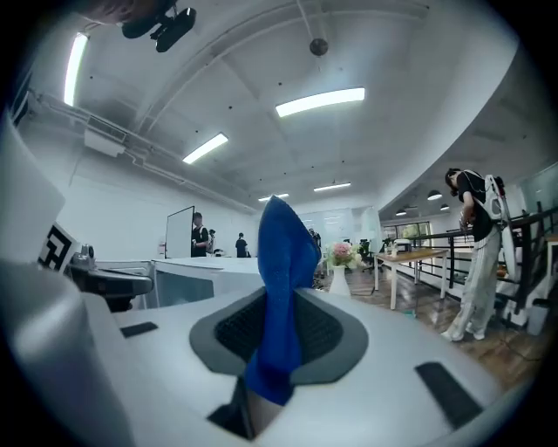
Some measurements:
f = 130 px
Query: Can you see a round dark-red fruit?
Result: No.
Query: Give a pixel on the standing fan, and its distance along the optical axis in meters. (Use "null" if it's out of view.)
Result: null
